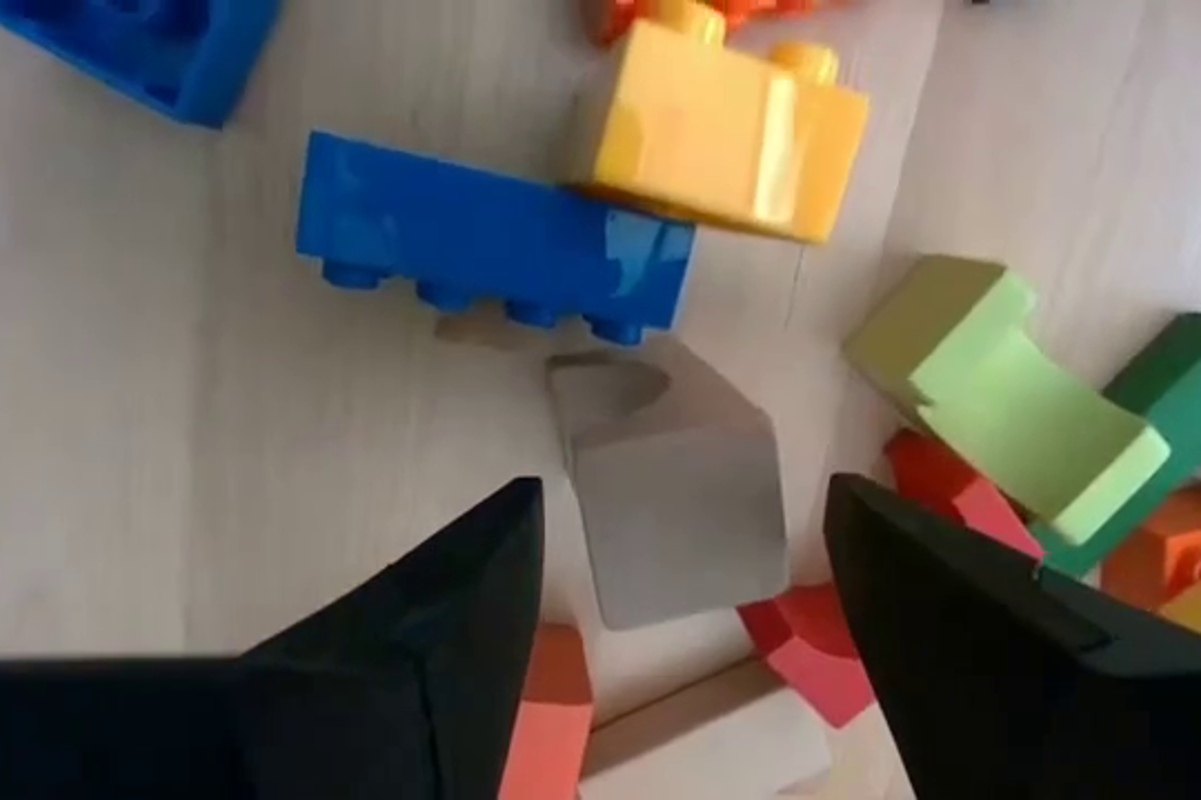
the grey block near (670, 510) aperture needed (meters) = 0.030
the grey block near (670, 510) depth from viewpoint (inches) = 4.2
